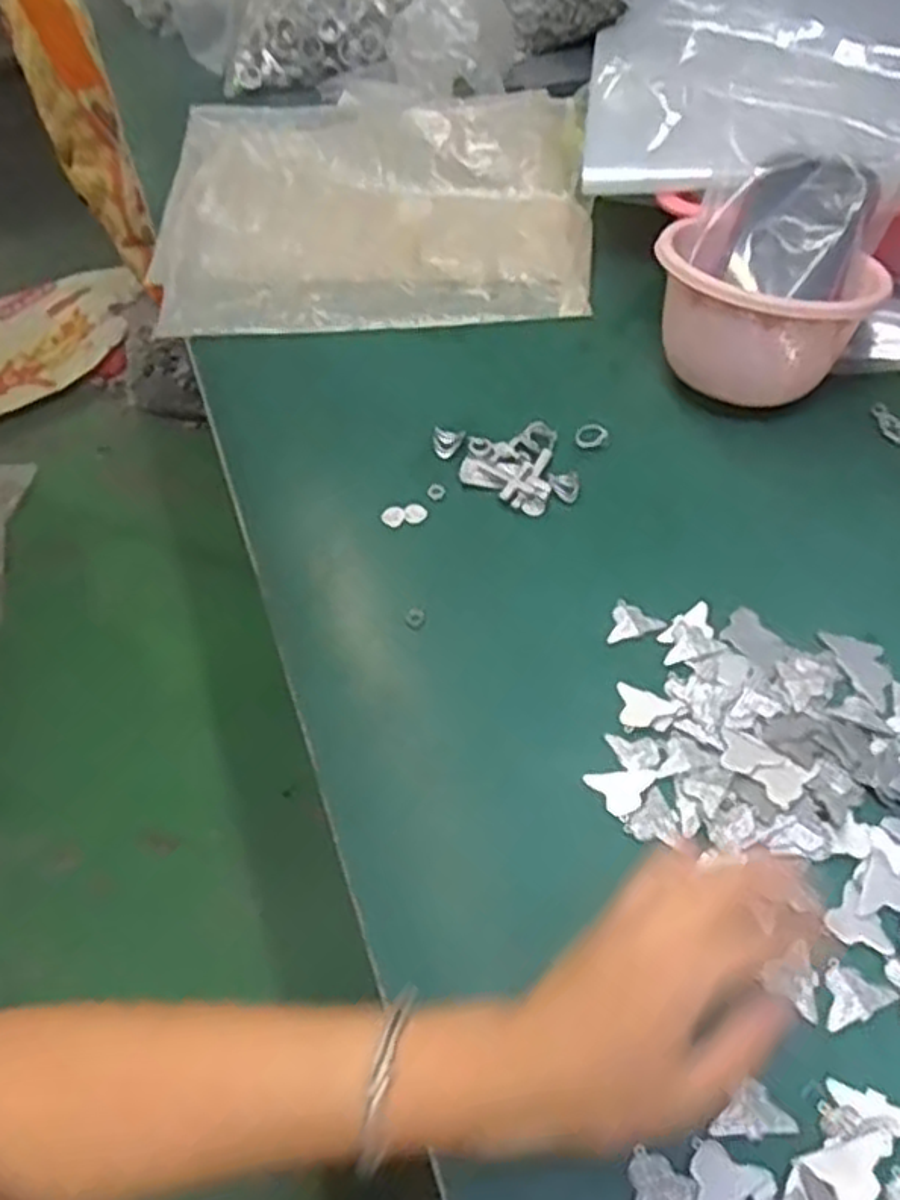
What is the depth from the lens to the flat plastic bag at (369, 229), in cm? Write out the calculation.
Opposite edges: (158, 232), (591, 213)
Actual span across the line of sight ≈ 37.7 cm
Span in the image = √((591 − 158)² + (232 − 213)²) = 433 px
Focal length ≈ 930 px
Distance from the camera = focal length × actual span ÷ span in the image = 930 × 37.7 ÷ 433 = 81.0 cm
